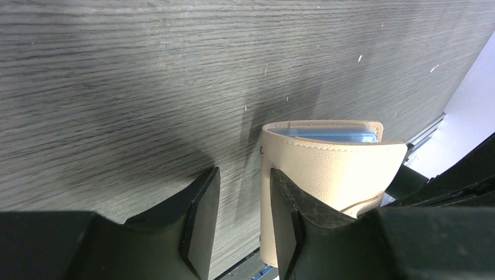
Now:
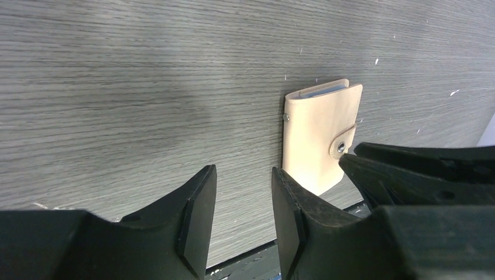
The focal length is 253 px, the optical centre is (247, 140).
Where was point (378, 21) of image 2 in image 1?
[366, 11]
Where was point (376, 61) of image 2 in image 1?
[360, 58]
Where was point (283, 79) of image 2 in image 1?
[244, 110]
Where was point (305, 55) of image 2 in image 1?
[271, 74]
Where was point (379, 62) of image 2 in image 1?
[362, 59]
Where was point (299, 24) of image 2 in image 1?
[262, 37]
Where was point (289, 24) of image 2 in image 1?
[246, 40]
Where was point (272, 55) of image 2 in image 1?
[225, 86]
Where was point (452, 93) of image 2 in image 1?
[431, 70]
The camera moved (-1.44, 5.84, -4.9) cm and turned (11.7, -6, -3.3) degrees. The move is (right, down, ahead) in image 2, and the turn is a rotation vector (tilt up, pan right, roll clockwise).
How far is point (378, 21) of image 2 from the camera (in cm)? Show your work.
Same point in image 1: (366, 11)
Lens distortion: small
Without the rotation = (366, 11) rotated by (-11.7, 6, 3.3) degrees = (395, 73)
Shift in y = 73 - 21 = 52 px
Pixels from centre = 73 - 140 = -67 px
Depth = (focal length · move down - pixels from centre · move ahead) / shift = (253 · 5.84 - (-67) · (-4.9)) / 52 = (1477.52 - 328.3) / 52 = 1149.22 / 52 = 22.1 cm
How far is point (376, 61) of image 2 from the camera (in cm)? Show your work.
Same point in image 1: (360, 58)
Lens distortion: small
Without the rotation = (360, 58) rotated by (-11.7, 6, 3.3) degrees = (391, 117)
Shift in y = 117 - 61 = 56 px
Pixels from centre = 117 - 140 = -23 px
Depth = (focal length · move down - pixels from centre · move ahead) / shift = (253 · 5.84 - (-23) · (-4.9)) / 56 = (1477.52 - 112.7) / 56 = 1364.82 / 56 = 24.4 cm
